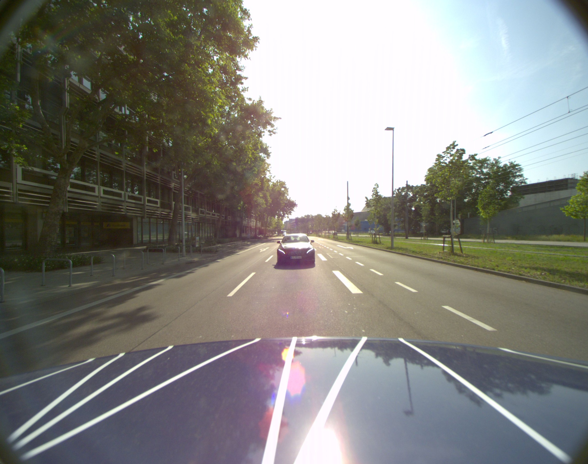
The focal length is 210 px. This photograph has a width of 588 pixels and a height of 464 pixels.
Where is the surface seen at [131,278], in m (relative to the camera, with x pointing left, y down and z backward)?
(6.54, 1.78, -8.24)

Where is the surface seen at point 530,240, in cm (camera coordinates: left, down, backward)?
(-3133, 87, -2743)

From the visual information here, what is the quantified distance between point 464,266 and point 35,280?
16140 mm

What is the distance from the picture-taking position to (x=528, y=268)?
7.38 meters

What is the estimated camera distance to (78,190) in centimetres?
1604

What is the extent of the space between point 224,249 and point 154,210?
9.31 metres

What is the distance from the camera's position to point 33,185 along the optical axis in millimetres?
12447

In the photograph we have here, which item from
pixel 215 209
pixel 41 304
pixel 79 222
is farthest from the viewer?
pixel 215 209

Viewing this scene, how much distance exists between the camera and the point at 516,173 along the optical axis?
165 feet

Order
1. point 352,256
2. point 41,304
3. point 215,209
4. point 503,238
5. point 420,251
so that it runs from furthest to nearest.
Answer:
point 215,209 → point 503,238 → point 420,251 → point 352,256 → point 41,304

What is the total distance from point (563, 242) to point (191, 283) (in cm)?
3820

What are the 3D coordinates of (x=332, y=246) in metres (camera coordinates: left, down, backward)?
(-3.73, 1.26, -20.74)

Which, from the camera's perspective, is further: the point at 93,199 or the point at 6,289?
the point at 93,199

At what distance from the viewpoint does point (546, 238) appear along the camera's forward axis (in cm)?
2664

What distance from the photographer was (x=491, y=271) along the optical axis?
6.86 metres

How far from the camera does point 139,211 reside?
22236 millimetres

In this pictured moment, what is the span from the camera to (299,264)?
10.3 m

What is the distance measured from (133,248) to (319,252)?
60.9 feet

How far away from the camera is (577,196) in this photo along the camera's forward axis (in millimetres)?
24141

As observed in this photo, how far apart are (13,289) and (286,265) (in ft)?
30.1

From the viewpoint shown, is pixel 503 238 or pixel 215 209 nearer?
pixel 503 238

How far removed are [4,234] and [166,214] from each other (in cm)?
1200

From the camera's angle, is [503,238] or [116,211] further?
[503,238]
